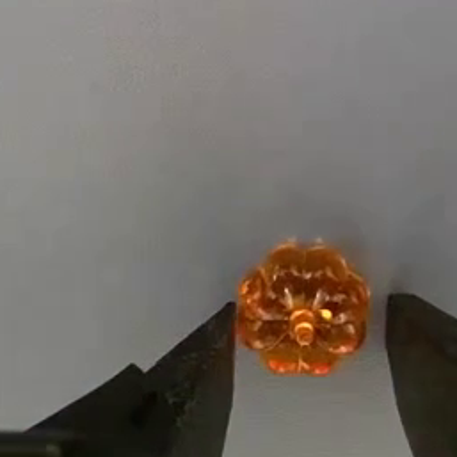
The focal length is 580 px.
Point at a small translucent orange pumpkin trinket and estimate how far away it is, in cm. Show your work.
Position in the image: (303, 294)
Endpoints: (260, 267), (348, 355)
Apparent span = √((348 − 260)² + (355 − 267)²) = 124 px
True span ≈ 2.1 cm
Distance from the camera = focal length × true span ÷ apparent span = 580 × 2.1 ÷ 124 = 9.8 cm
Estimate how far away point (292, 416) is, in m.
0.113
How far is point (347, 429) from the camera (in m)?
0.113
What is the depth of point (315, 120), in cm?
10.0
